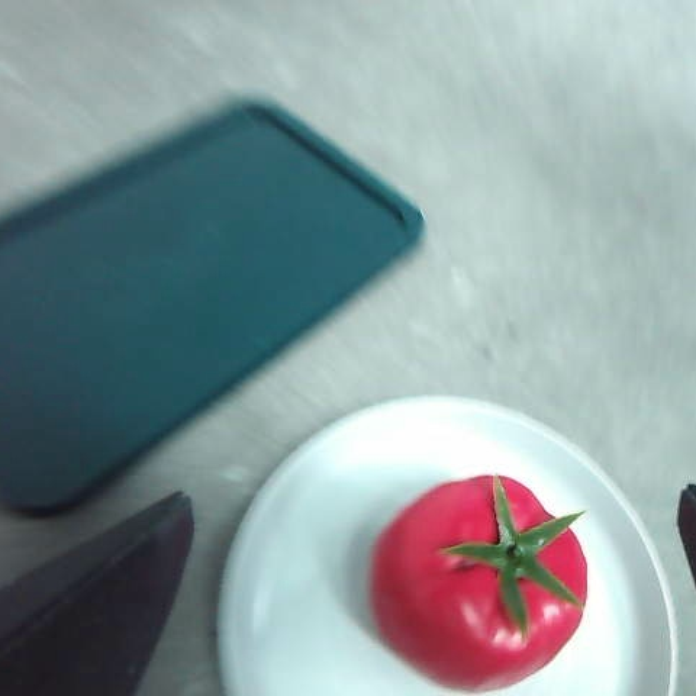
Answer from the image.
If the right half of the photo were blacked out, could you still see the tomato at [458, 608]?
no
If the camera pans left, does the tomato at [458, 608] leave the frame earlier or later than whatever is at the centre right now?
earlier
